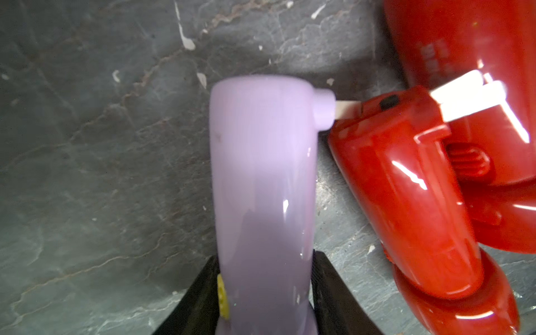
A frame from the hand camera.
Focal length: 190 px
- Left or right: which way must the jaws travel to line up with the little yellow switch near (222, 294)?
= left
